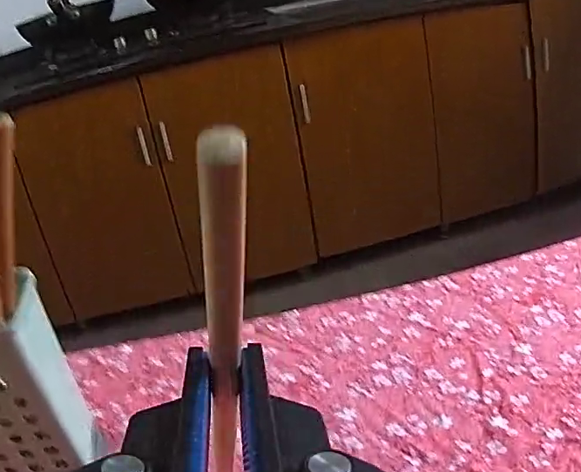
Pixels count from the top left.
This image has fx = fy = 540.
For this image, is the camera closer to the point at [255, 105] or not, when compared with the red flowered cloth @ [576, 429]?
no
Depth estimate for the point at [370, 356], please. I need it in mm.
395 mm
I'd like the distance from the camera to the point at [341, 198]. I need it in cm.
155.1 cm
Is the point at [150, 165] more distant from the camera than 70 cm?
yes
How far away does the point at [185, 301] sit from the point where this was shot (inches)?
63.8 in
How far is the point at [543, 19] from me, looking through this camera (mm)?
1445 mm
